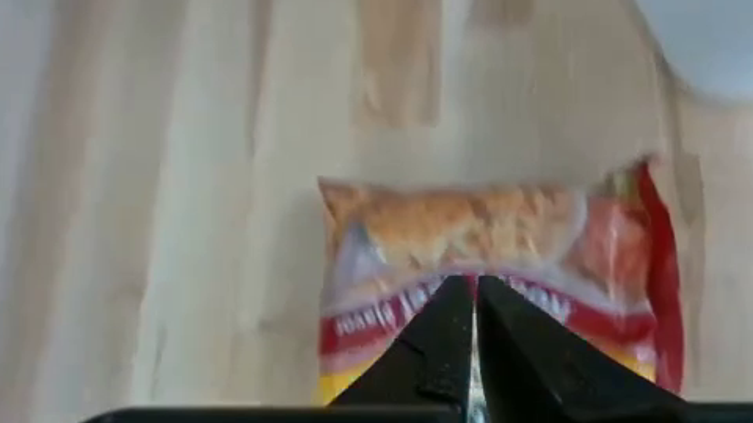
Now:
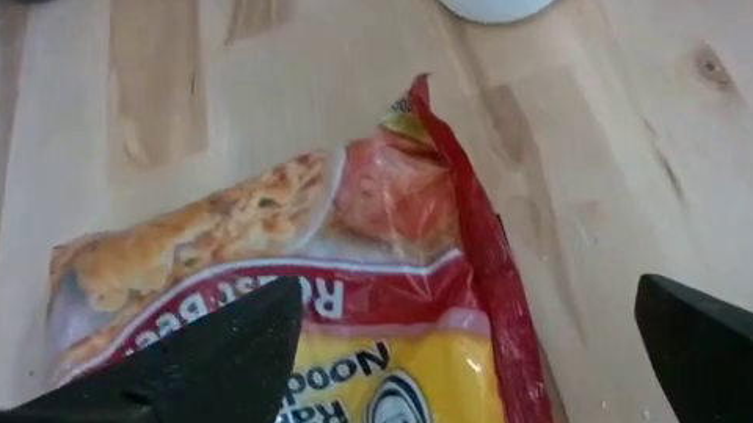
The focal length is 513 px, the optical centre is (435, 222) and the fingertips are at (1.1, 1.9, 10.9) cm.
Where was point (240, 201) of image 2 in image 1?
[499, 214]
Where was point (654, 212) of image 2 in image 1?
out of view
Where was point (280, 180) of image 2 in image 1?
[528, 206]
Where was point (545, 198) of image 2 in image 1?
[700, 259]
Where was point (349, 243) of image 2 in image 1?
[580, 278]
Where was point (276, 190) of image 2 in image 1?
[526, 213]
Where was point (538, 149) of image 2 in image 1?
[706, 219]
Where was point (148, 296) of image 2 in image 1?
[424, 266]
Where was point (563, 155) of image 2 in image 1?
[724, 231]
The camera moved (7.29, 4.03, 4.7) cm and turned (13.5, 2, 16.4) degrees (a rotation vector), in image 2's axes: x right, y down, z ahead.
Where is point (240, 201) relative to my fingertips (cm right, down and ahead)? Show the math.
In image 1: (499, 214)
Lens distortion: small
Without the rotation = (499, 214) rotated by (-13.5, -2, -16.4) degrees = (495, 319)
Parallax in x = 495 - 240 = 255 px
Pixels from centre = 495 - 435 = 60 px
Depth = (focal length × move right - pixels from centre × move ahead) / parallax = (513 × 7.29 - 60 × 4.7) / 255 = (3739.77 - 282) / 255 = 3457.77 / 255 = 13.6 cm
Right of the camera = (x - centre x) × depth / focal length = (240 - 435) × 13.6 / 513 = -5.2 cm
Down from the camera = (y - centre y) × depth / focal length = (201 - 222) × 13.6 / 513 = -0.6 cm
Offset = (right, down, depth) - fingertips = (-5.2, -0.6, 13.6) - (1.1, 1.9, 10.9) = (-6.3, -2.5, 2.7) cm
Is that point where the fingertips would close? no
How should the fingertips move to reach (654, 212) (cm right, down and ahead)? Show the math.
In image 1: out of view, so can't triangulate
Depth ≈ 14.7 cm
Right of the camera = (x - centre x) × depth / focal length = (654 - 435) × 14.7 / 513 = 6.3 cm
Down from the camera = (y - centre y) × depth / focal length = (212 - 222) × 14.7 / 513 = -0.3 cm
Offset = (right, down, depth) - fingertips = (6.3, -0.3, 14.7) - (1.1, 1.9, 10.9) = (5.2, -2.2, 3.8) cm
Is that point where the fingertips would close? no
